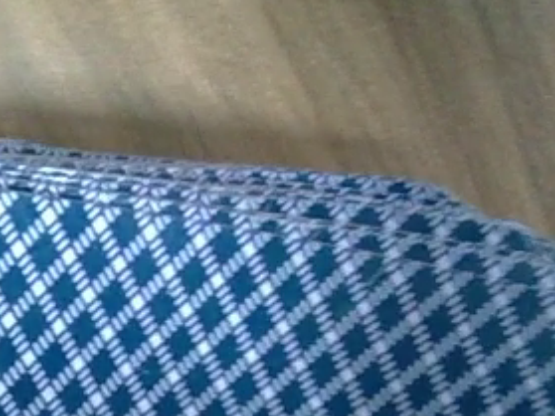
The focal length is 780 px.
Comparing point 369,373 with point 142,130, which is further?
point 142,130

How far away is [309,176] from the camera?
7.6 centimetres

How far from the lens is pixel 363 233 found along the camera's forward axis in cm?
6.3

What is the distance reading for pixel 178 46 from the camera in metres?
0.09

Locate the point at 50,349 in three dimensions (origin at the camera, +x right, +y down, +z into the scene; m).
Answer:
(-0.018, 0.011, 0.060)

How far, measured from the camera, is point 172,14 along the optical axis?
0.08 metres

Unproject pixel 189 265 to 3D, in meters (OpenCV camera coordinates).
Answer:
(-0.007, 0.005, 0.061)

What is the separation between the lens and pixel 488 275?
0.06m

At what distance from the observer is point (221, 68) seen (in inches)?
3.38

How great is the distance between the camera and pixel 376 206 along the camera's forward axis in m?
0.07

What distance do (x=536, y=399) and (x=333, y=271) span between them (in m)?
0.02

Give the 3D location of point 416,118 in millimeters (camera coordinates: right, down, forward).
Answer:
(15, -10, 89)

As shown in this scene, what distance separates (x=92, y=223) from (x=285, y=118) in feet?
0.11

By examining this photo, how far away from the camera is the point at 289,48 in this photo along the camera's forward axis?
0.09 metres

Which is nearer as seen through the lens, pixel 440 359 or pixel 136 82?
pixel 440 359

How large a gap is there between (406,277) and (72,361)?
27 mm

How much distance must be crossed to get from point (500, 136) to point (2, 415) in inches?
2.39

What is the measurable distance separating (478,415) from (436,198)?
0.066 ft

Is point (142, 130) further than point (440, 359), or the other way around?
point (142, 130)

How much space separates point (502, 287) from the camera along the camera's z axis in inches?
2.51

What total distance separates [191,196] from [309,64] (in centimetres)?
3.1
